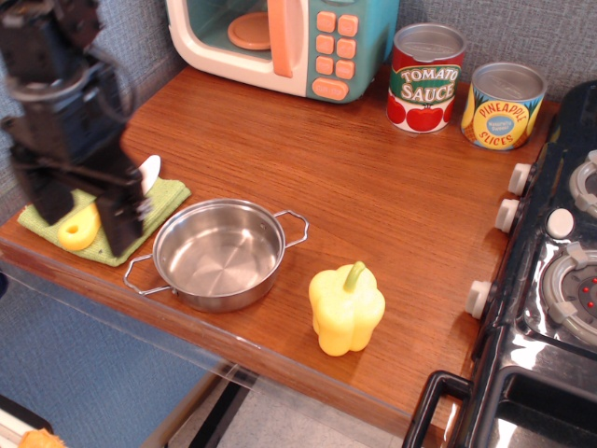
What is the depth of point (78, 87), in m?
0.284
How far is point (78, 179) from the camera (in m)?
0.325
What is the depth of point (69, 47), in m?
0.276
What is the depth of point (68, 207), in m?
0.373
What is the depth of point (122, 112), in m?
0.327
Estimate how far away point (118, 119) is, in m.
0.326
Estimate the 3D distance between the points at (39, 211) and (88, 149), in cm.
7.2
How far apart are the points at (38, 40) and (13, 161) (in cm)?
9.6
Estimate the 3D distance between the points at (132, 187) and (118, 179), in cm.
1.2
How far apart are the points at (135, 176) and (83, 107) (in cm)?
4.6
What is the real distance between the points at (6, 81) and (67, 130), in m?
0.036
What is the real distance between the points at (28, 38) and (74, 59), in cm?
2.9
